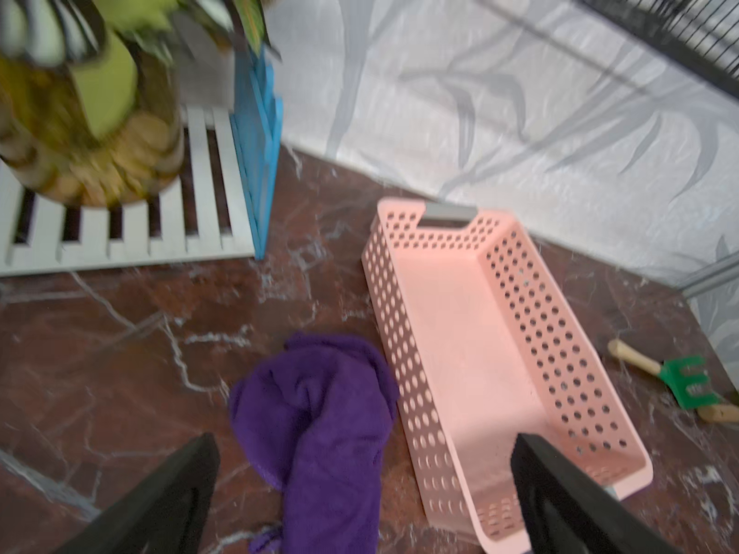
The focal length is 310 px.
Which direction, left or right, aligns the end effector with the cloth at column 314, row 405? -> Left
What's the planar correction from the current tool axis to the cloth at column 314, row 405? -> Left 4 cm, down 13 cm
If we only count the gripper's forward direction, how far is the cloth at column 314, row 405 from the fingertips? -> About 13 cm
